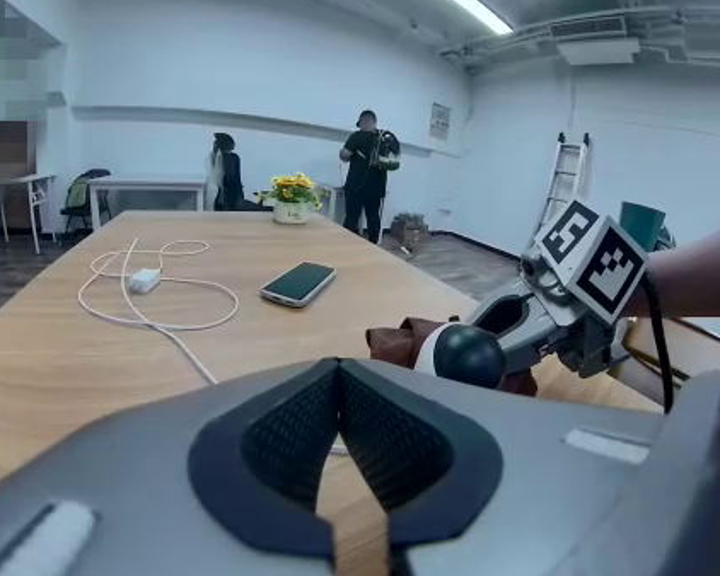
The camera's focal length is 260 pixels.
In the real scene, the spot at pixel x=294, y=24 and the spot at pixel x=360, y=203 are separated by 7.6 ft, point to point.
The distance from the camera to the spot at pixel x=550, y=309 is 0.7 ft.
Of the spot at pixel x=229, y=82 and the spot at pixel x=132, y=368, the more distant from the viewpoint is the spot at pixel x=229, y=82.
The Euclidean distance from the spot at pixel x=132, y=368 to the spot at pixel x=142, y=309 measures 0.4 ft.
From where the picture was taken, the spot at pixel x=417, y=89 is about 9.9 ft away.
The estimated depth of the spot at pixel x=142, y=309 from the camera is 1.0 ft.
